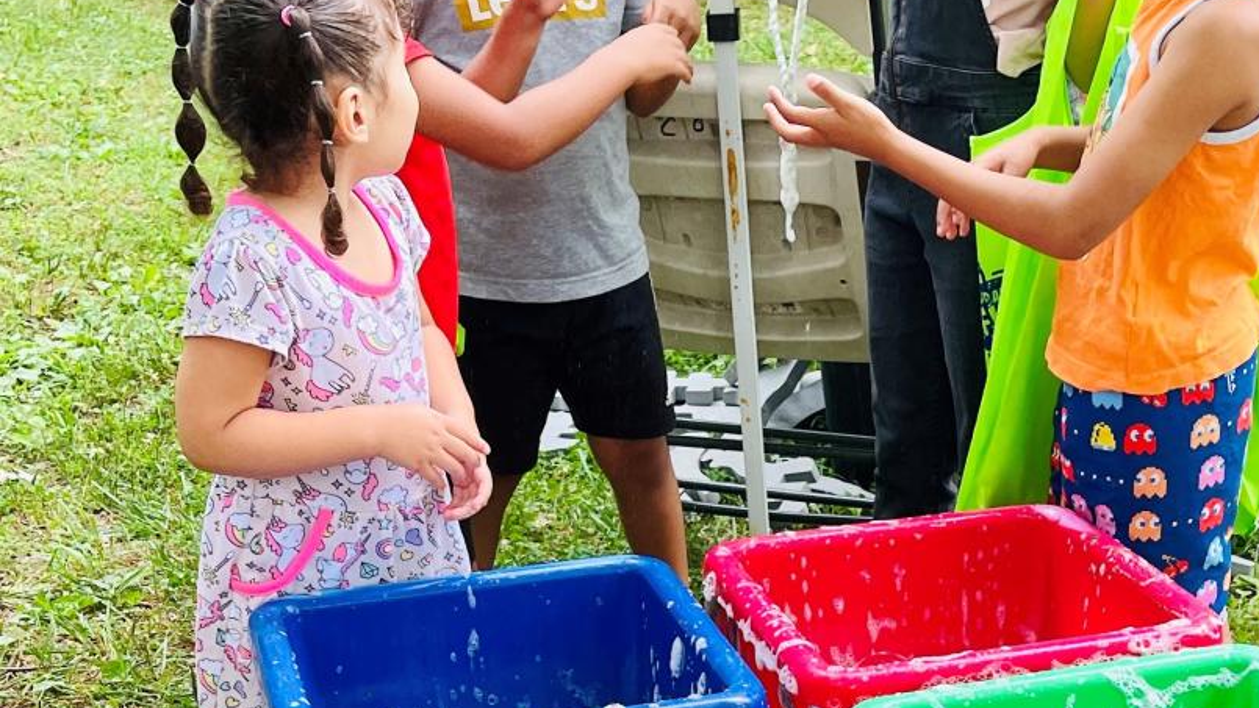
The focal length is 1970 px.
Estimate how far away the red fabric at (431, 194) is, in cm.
249.6
